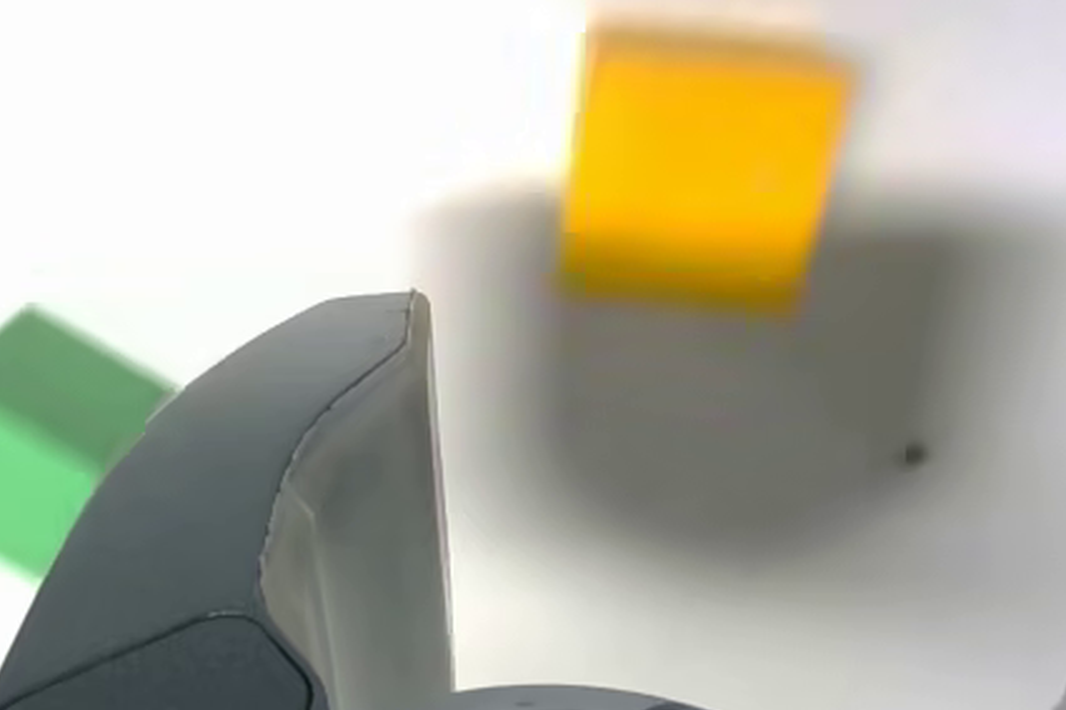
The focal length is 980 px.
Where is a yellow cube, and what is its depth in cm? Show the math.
Pixel: (709, 166)
Opposite edges: (569, 150), (832, 177)
Size in pixels = √((832 - 569)² + (177 - 150)²) = 264 px
Actual size ≈ 4.1 cm
Distance from the camera = focal length · actual size / size in pixels = 980 · 4.1 / 264 = 15.2 cm
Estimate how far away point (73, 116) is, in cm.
20.7
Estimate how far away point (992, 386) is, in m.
0.206
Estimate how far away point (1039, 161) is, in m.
0.182
